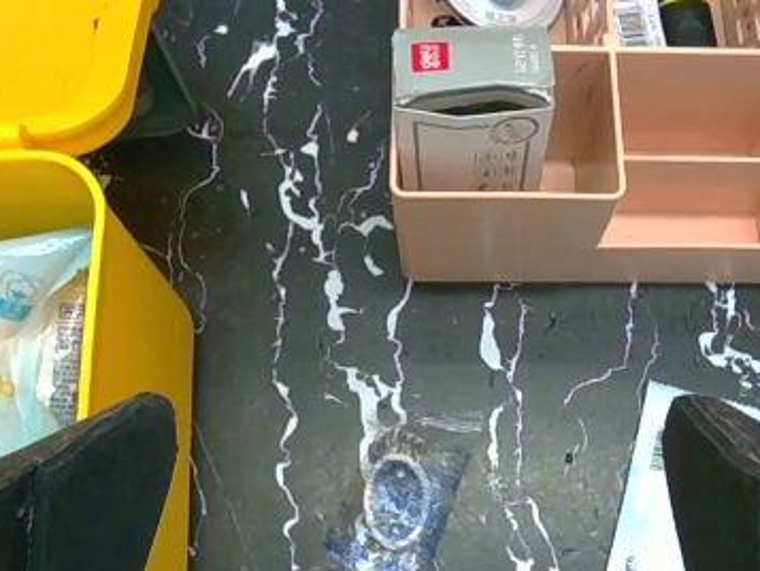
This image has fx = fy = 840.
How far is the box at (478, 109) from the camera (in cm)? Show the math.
True size ~ 5.3 cm
Endpoints: (394, 109), (552, 109)
Size in pixels = 552 - 394 = 158 px
Depth = focal length * true size / size in pixels = 840 * 5.3 / 158 = 28.2 cm
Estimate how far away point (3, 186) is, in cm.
26.9
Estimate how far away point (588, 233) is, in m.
0.33
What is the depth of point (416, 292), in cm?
38.0
